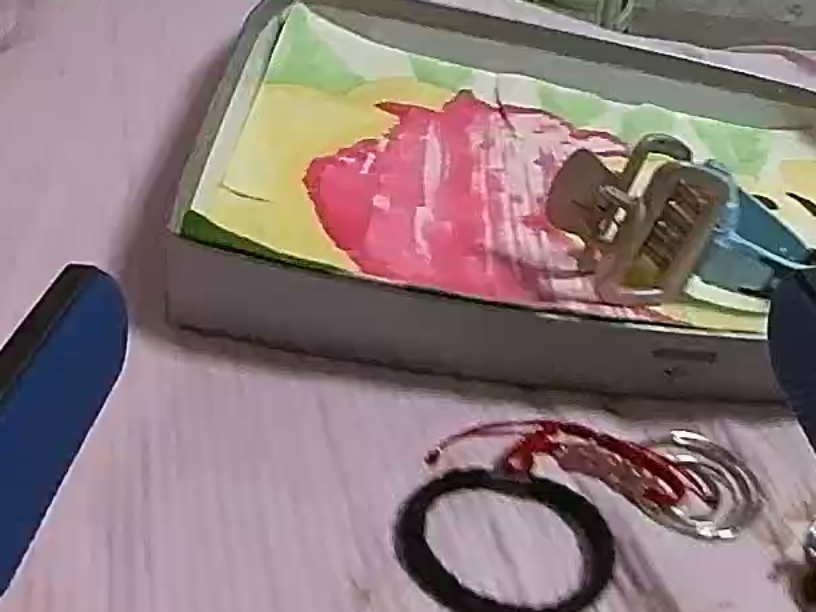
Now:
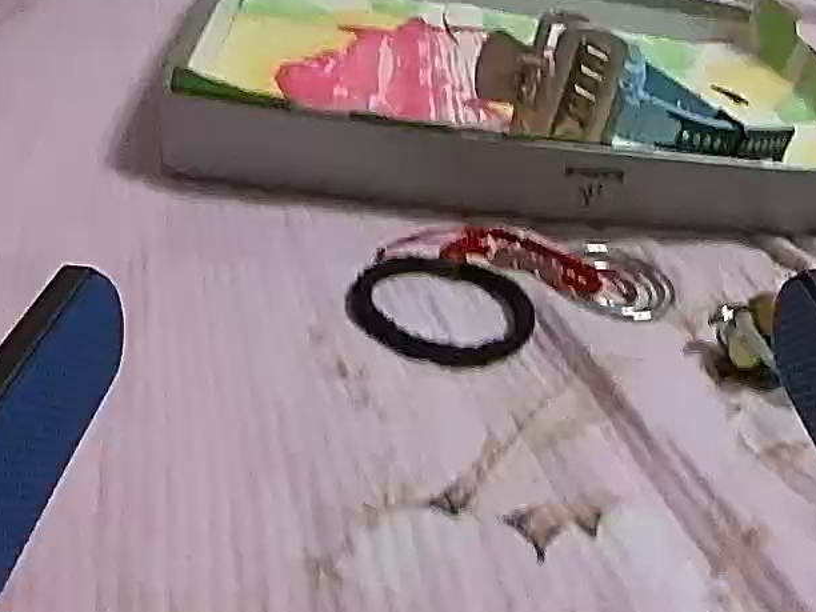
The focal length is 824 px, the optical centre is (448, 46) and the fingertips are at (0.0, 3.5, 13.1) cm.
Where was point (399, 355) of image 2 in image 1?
out of view
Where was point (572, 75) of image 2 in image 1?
[661, 214]
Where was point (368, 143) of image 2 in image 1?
[420, 314]
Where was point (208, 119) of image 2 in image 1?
[226, 273]
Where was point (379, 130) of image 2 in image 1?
[434, 301]
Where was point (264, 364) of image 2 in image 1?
out of view
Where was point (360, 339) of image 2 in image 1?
[414, 596]
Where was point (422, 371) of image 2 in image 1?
out of view
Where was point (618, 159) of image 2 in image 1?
[712, 340]
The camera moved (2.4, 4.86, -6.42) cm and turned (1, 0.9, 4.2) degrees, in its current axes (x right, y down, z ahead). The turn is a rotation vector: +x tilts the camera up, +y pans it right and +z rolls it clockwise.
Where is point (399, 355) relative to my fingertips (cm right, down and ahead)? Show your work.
In image 1: out of view, so can't triangulate
Depth ≈ 21.9 cm
Right of the camera ≈ -1.4 cm
Down from the camera ≈ 8.6 cm
From the fingertips = (right, down, depth) - fingertips = (-1.4, 8.6, 21.9) - (0.0, 3.5, 13.1) = (-1.4, 5.1, 8.8) cm
Would the fingertips close on that exact spot? no
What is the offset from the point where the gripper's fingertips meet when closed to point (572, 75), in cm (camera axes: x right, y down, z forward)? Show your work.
In image 1: (661, 214)
Lens distortion: small
Without the rotation = (661, 214) rotated by (-1, -0.9, -4.2) degrees = (660, 213)
Disparity in y = 213 - 75 = 138 px
Pixels from centre = 213 - 46 = 167 px
Depth = (focal length * move down - pixels from centre * move ahead) / disparity = (824 * 4.86 - 167 * (-6.42)) / 138 = (4004.64 - (-1072.14)) / 138 = 5076.78 / 138 = 36.8 cm
Right of the camera = (x - centre x) * depth / focal length = (572 - 448) * 36.8 / 824 = 5.5 cm
Down from the camera = (y - centre y) * depth / focal length = (75 - 46) * 36.8 / 824 = 1.3 cm
From the fingertips = (right, down, depth) - fingertips = (5.5, 1.3, 36.8) - (0.0, 3.5, 13.1) = (5.5, -2.2, 23.7) cm
Would the fingertips close on that exact spot? no
